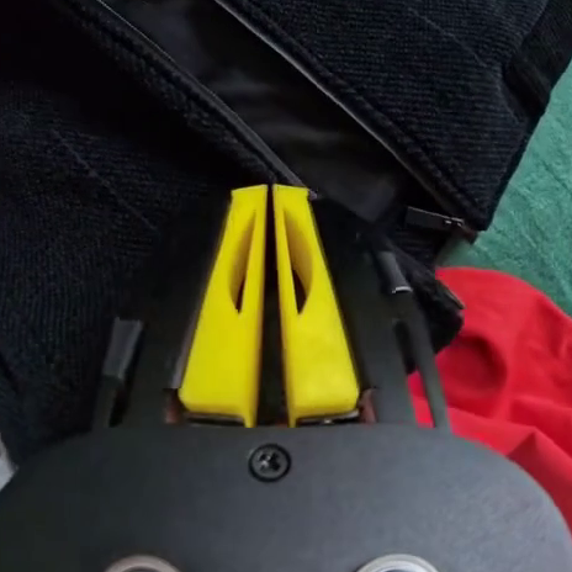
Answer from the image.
What's the depth to point (497, 173), in centimetres? Return JSON.
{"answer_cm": 20.7}
what is distance of point (213, 65) to the camera
I need it in centimetres. Return JSON.
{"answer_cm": 18.2}
i need the depth for point (541, 270)
I need it in centimetres. Return JSON.
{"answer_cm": 25.3}
Give the depth of point (555, 396) relative to the camera. I need it in centimetres. Return JSON.
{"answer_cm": 22.2}
Find the depth of point (443, 96). I need it in centimetres. Return JSON.
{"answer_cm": 18.3}
